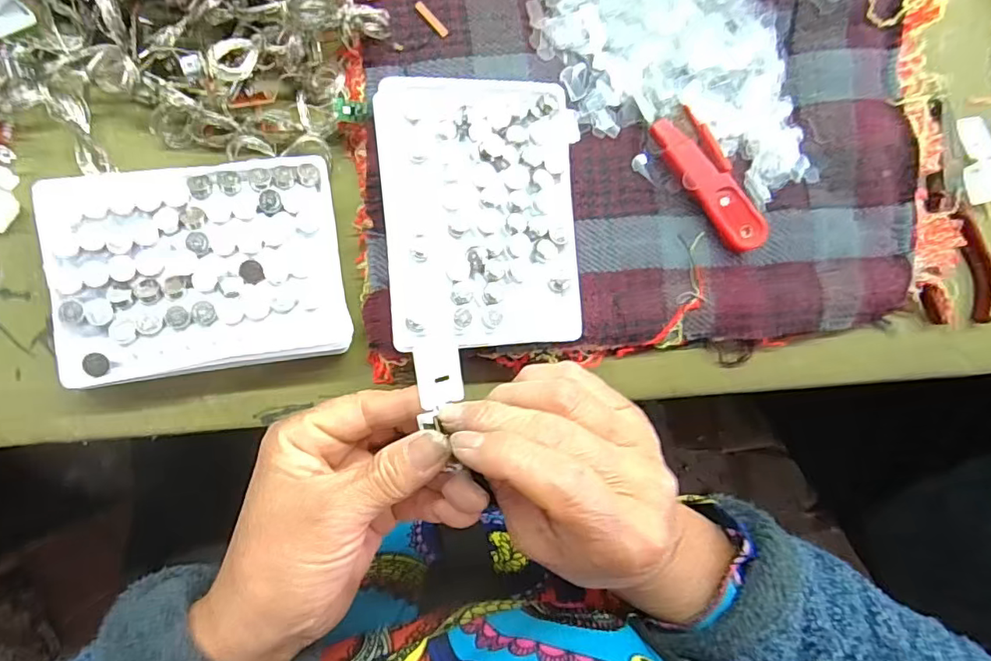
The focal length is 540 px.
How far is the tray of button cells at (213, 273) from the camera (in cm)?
25.5
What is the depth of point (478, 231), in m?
0.260
